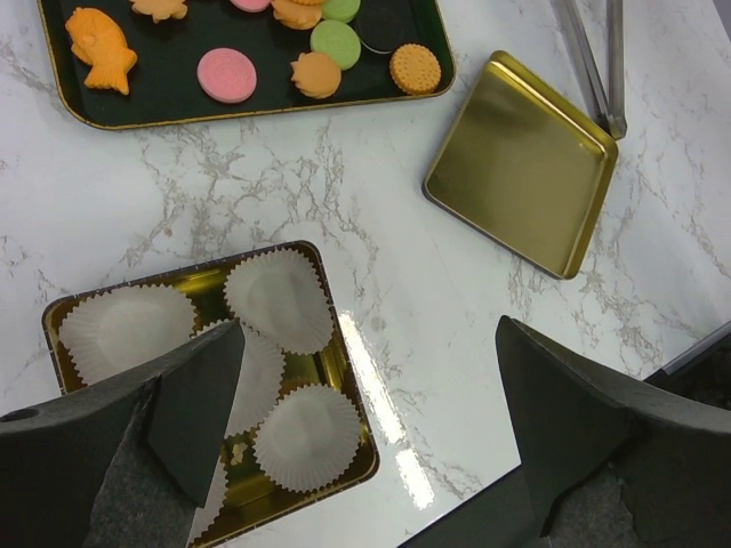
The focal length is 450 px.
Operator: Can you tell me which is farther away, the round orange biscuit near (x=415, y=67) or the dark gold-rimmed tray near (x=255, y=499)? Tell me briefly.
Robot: The round orange biscuit is more distant.
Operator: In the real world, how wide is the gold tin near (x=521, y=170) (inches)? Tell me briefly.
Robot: Just about 6.8 inches.
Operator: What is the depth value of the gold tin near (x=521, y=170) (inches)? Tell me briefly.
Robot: Depth: 17.3 inches.
